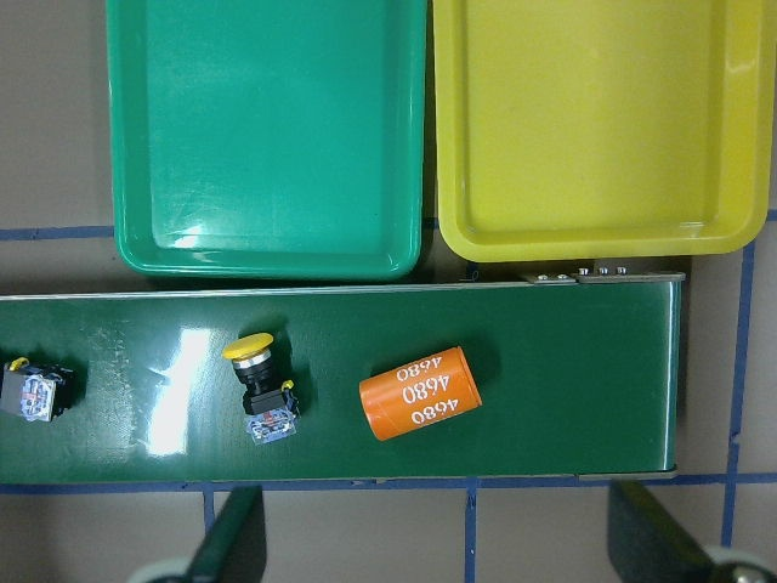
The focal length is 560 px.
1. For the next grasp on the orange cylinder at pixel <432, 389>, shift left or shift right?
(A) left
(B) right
B
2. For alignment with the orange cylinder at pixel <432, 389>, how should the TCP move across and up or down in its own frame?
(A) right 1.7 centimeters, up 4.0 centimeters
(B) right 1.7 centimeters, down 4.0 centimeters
B
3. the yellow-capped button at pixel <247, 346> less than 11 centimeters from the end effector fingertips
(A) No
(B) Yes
A
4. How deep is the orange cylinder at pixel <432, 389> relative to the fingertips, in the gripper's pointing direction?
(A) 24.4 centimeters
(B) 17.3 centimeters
A
